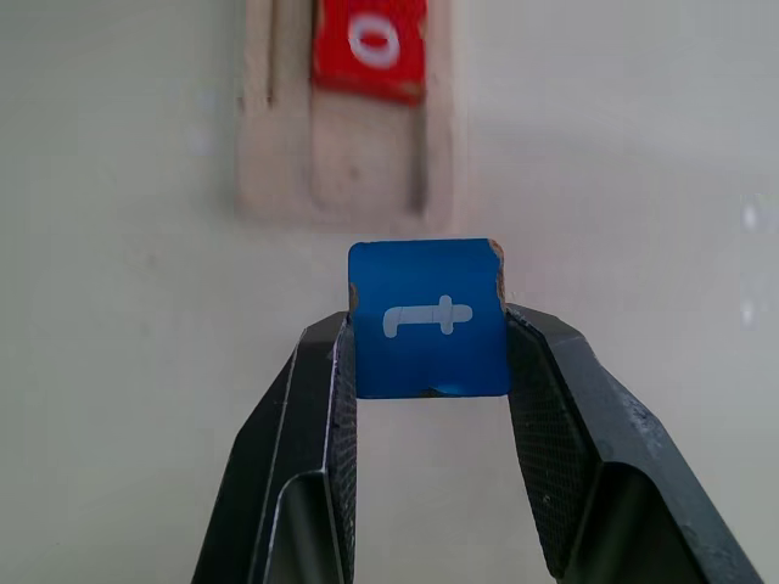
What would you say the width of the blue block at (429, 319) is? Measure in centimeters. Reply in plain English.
The real-world width of the blue block at (429, 319) is close to 2.9cm.
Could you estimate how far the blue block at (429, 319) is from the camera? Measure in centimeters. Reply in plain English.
The camera is separated from the blue block at (429, 319) by 9.3cm.
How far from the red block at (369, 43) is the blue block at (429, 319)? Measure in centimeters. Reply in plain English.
The vector from the blue block at (429, 319) to the red block at (369, 43) has a length of 8.3cm.
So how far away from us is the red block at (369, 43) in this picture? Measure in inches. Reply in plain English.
From where the picture was taken, the red block at (369, 43) is about 5.1in away.
